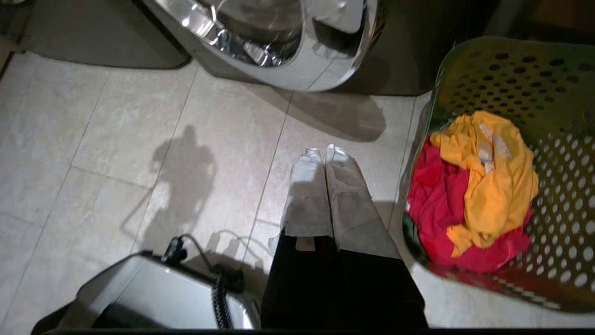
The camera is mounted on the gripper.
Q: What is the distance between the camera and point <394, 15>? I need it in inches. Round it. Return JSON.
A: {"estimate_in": 21}
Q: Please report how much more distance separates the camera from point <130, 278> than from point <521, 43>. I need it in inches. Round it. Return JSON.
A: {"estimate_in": 4}
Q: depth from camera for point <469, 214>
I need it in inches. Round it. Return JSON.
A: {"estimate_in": 21}
